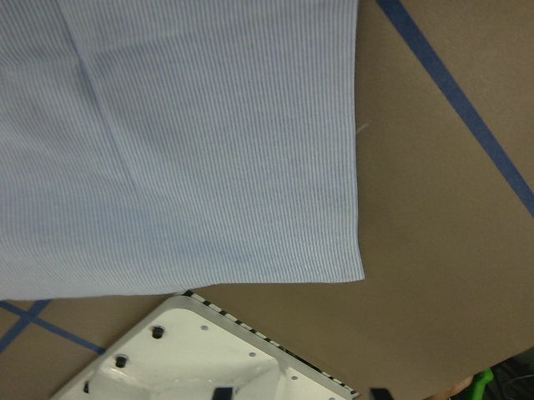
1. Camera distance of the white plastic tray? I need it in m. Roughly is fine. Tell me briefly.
Roughly 0.38 meters from the viewpoint.
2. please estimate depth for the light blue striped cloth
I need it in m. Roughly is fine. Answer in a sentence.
That's 0.25 meters.
